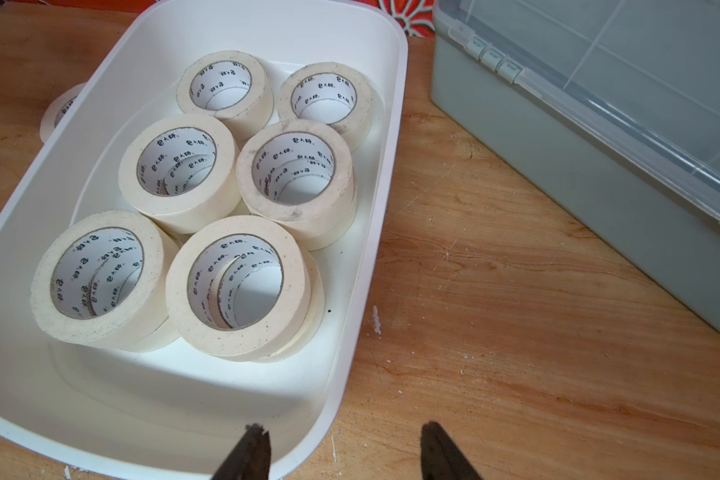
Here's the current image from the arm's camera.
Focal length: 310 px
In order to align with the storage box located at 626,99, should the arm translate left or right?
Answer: Right.
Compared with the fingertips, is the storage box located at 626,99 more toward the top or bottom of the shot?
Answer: Top.
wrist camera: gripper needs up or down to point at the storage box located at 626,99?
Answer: Up.
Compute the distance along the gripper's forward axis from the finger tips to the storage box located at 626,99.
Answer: 205 millimetres.
